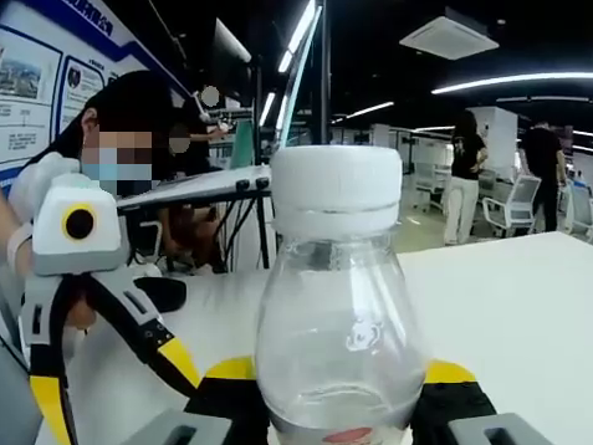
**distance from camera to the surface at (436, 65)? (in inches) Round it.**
129 in.

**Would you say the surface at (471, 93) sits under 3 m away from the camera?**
No.

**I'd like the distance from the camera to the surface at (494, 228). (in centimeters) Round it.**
223 cm.

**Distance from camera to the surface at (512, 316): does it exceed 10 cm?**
Yes.

